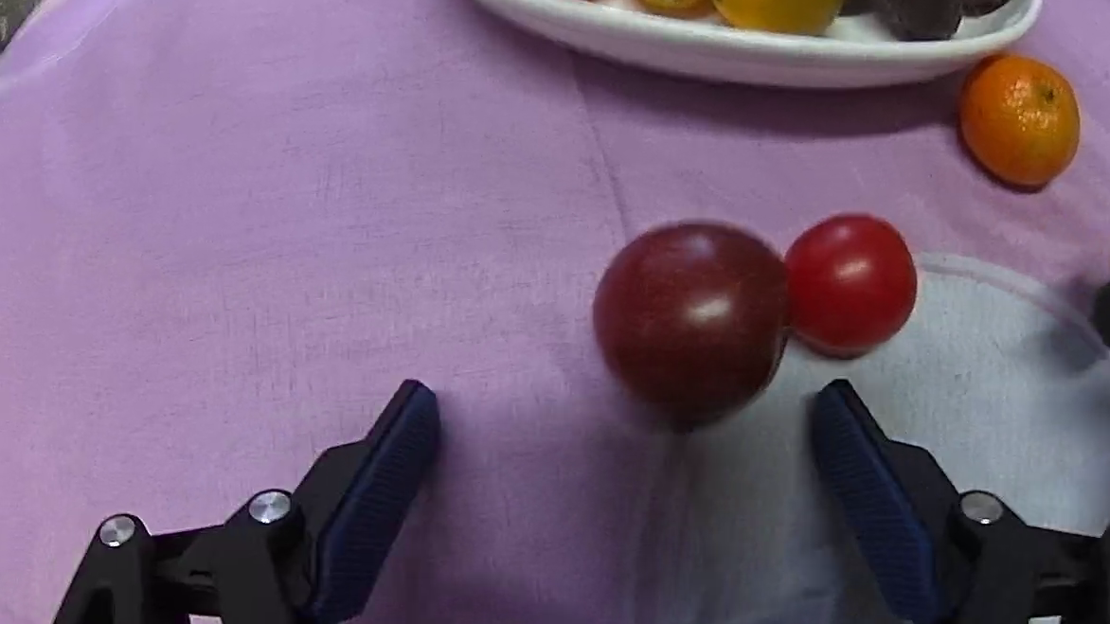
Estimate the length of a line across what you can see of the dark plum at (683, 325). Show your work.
True span ≈ 3.6 cm
Opposite edges: (593, 325), (788, 325)
Span in pixels = 788 - 593 = 195 px
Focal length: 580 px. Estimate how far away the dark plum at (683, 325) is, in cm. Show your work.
Distance = focal length × true span / span in pixels = 580 × 3.6 / 195 = 10.7 cm
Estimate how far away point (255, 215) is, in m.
0.147
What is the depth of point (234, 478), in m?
0.105
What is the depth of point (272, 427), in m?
0.113
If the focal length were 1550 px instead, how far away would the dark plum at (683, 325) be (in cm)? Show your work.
Distance = focal length × true span / span in pixels = 1550 × 3.6 / 195 = 28.6 cm
